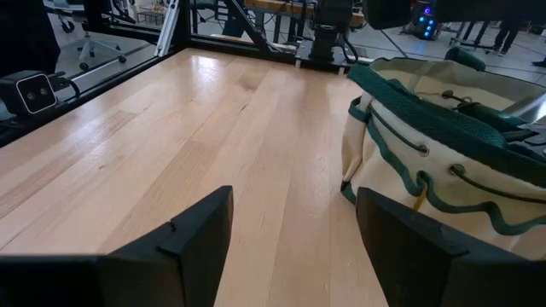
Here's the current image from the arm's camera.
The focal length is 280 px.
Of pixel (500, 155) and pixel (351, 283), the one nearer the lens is pixel (500, 155).
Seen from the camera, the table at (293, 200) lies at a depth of 11.4 inches.
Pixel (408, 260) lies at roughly 2.9 inches from the camera.
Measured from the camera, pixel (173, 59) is 24.2 inches away.
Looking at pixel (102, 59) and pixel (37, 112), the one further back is pixel (102, 59).
